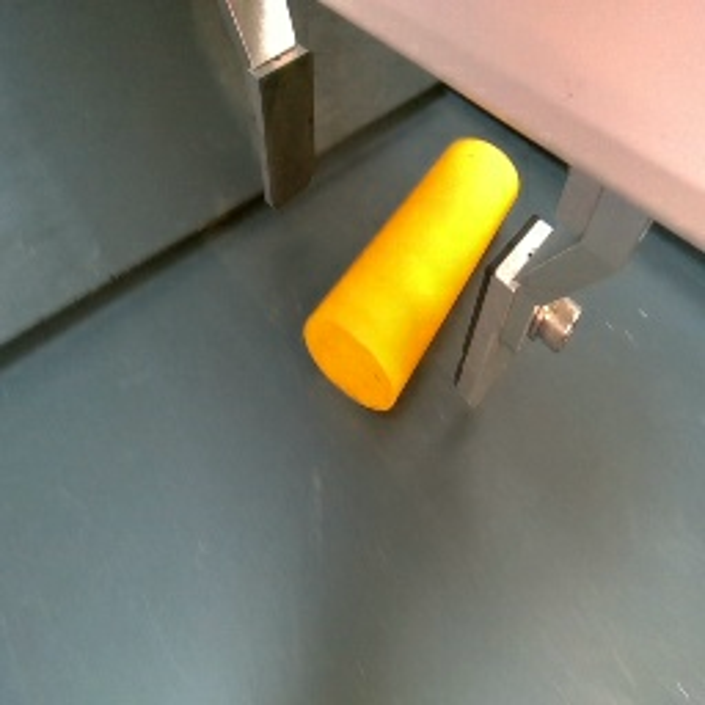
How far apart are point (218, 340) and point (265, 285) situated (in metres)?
0.025

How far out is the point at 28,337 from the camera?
141 millimetres

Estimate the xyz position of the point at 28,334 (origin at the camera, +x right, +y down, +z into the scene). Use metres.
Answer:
(-0.104, -0.005, 0.140)

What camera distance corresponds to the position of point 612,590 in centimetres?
11.8

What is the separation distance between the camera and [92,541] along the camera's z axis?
116 mm

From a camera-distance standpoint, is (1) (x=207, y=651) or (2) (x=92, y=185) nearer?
(1) (x=207, y=651)

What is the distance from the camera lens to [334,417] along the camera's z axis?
0.455ft

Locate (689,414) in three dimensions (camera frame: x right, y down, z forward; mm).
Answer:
(119, 15, 147)

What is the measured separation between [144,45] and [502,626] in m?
0.181

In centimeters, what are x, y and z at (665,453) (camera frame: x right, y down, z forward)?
(10.5, 2.4, 14.0)

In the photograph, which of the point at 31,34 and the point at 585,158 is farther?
the point at 31,34

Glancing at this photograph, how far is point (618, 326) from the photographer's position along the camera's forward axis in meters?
0.166

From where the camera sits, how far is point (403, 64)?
216 millimetres

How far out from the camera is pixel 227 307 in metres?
0.158

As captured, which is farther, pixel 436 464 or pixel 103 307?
pixel 103 307

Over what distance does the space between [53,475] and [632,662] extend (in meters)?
0.162

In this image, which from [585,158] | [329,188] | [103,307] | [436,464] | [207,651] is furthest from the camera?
[329,188]

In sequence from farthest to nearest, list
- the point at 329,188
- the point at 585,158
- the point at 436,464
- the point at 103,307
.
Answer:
1. the point at 329,188
2. the point at 103,307
3. the point at 436,464
4. the point at 585,158

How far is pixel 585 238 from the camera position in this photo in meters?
0.088

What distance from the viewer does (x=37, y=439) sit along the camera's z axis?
12.9 centimetres

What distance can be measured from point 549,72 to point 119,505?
12.7cm

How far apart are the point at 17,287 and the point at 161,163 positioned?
0.184 feet

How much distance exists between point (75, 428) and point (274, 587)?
0.239 feet
